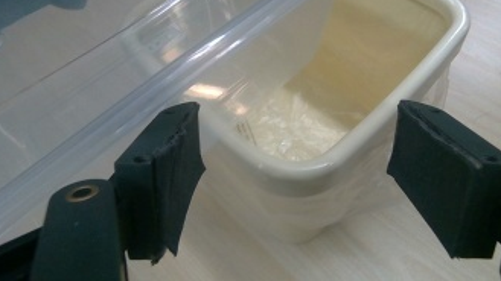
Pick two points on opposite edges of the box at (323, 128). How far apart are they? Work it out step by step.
True span ≈ 22.0 cm
Endpoints: (233, 213), (458, 3)
Span in the image = √((458 - 233)² + (213 - 3)²) = 308 px
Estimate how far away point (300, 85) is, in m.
0.333
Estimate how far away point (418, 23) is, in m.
0.214
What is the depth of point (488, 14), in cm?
38.6
